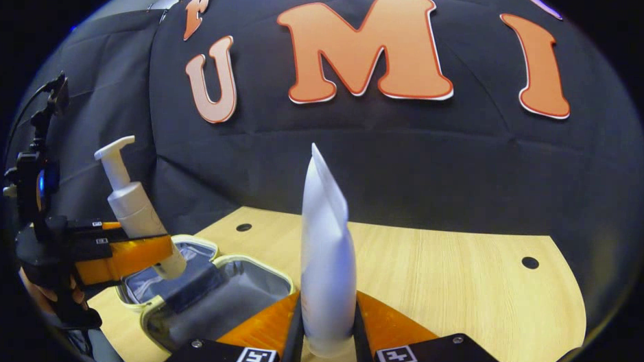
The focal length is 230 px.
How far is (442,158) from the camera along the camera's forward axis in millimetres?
420

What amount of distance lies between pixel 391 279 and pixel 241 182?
563 millimetres

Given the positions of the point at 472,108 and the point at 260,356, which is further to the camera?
the point at 472,108

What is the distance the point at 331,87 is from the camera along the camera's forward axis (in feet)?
1.424

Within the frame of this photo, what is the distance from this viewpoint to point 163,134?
2.332 feet

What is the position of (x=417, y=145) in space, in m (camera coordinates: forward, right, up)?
(0.430, 0.201, 0.088)

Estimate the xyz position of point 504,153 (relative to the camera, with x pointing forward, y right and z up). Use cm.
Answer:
(34.6, 39.0, 7.8)

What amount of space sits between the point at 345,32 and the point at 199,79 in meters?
0.493

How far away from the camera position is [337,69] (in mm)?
408

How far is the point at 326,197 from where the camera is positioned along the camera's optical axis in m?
0.092

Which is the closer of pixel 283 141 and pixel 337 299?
pixel 337 299

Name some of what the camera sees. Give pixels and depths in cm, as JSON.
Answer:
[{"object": "open suitcase", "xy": [204, 300], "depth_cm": 32.6}]

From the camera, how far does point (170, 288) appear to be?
11.55 inches

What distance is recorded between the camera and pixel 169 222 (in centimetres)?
77.3

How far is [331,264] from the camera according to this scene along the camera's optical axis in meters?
0.085

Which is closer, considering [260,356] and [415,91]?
[260,356]

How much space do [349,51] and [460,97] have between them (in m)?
0.246

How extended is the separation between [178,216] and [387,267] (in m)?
0.826
